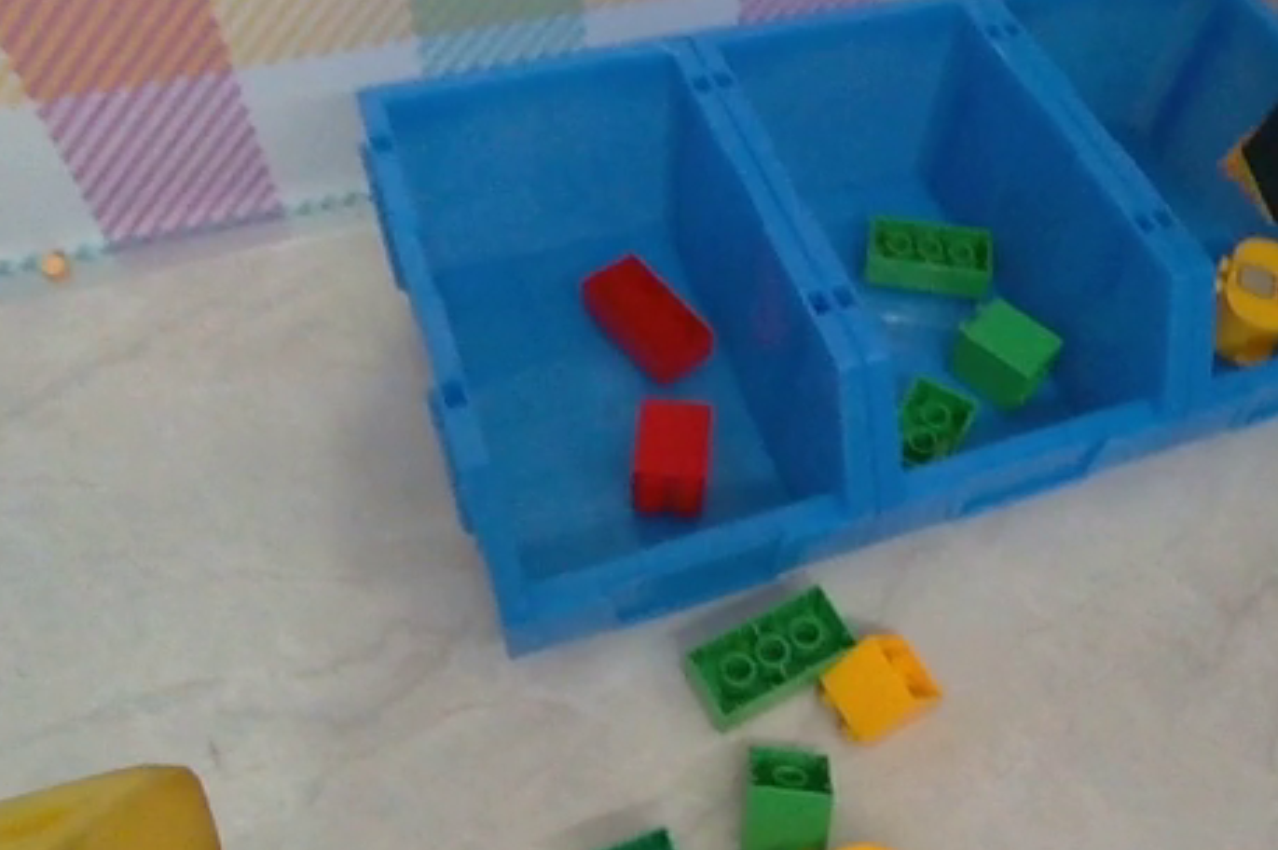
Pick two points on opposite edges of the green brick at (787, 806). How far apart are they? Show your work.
Actual size ≈ 3.0 cm
Edges: (748, 803), (831, 810)
Size in the image = sqrt((831 - 748)^2 + (810 - 803)^2) = 83 px
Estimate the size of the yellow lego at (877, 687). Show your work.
Actual size ≈ 3.3 cm
Edges: (854, 648), (899, 722)
Size in the image = sqrt((899 - 854)^2 + (722 - 648)^2) = 87 px
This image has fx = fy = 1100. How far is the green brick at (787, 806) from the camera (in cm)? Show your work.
Distance from the camera = focal length * actual size / size in the image = 1100 * 3.0 / 83 = 39.8 cm
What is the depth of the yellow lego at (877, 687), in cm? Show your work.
Distance from the camera = focal length * actual size / size in the image = 1100 * 3.3 / 87 = 41.7 cm
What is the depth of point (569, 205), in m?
0.546
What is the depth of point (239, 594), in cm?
45.4
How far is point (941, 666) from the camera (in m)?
0.464
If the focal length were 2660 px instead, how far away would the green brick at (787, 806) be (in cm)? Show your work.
Distance from the camera = focal length * actual size / size in the image = 2660 * 3.0 / 83 = 96.1 cm
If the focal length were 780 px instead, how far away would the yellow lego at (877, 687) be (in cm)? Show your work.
Distance from the camera = focal length * actual size / size in the image = 780 * 3.3 / 87 = 29.6 cm
